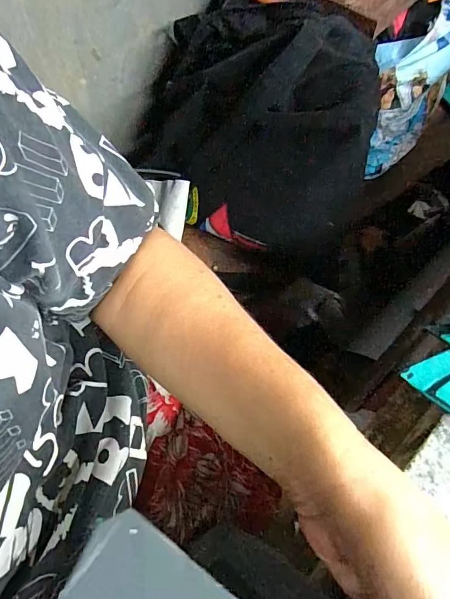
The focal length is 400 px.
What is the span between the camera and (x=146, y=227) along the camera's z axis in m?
0.257

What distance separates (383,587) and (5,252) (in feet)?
0.693

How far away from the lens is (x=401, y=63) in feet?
1.502

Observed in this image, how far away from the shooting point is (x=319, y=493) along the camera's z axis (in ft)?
0.588

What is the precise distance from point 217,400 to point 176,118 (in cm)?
40.7

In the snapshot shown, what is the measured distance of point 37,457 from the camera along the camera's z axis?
0.836 ft

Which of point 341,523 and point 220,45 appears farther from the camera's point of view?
point 220,45

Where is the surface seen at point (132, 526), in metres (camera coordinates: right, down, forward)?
(-0.030, 0.072, 0.128)

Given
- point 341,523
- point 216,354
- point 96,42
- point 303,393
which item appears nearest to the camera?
point 341,523

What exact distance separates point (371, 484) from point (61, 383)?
210mm

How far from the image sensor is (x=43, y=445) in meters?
0.258

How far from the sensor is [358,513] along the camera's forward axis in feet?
0.539

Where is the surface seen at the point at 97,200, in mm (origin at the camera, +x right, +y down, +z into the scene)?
(-74, -57, 226)

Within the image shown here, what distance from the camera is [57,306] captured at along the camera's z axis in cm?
24.4

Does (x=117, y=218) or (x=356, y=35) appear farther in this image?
(x=356, y=35)

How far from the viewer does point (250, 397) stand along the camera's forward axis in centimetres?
21.3

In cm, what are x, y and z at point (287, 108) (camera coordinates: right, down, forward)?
(6.4, -20.2, 42.4)

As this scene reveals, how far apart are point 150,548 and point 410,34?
56.7cm

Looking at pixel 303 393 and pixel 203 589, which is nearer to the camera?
pixel 203 589

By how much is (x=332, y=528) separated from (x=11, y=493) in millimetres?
188

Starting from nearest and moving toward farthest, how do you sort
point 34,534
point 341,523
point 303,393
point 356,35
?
point 341,523 < point 303,393 < point 34,534 < point 356,35

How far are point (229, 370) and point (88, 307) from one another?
0.367 ft

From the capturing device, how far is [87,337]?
1.108 ft
